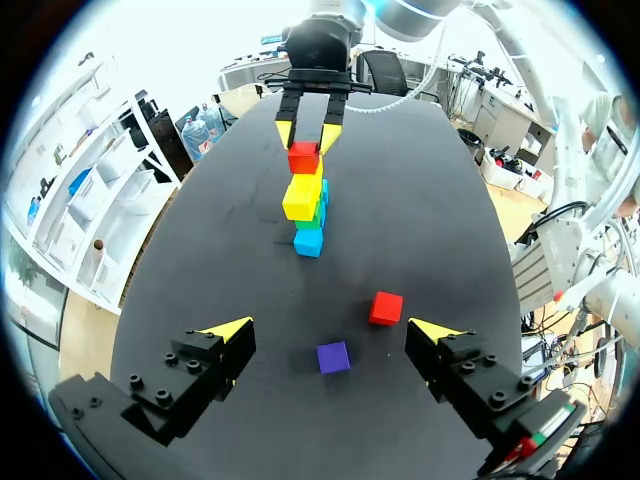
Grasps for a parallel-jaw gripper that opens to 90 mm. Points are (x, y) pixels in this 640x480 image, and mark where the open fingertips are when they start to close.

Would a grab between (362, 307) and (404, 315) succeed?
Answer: Yes

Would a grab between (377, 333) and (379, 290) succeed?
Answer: Yes

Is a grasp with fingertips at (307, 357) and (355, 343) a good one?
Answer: Yes

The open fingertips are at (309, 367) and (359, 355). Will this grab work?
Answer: Yes

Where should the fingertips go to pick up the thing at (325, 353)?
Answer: [[310, 361], [356, 353]]

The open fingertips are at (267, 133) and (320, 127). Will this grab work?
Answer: No

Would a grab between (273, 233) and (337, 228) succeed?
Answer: No

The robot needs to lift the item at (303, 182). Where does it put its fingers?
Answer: [[285, 179], [324, 175]]

